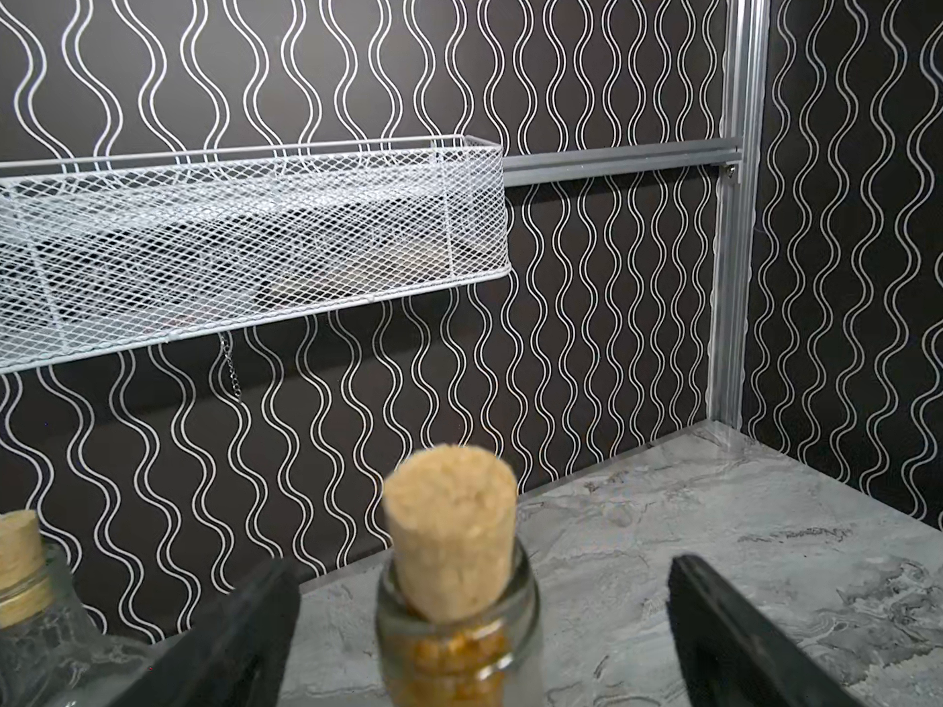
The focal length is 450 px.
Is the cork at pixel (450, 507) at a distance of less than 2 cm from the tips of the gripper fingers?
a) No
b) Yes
a) No
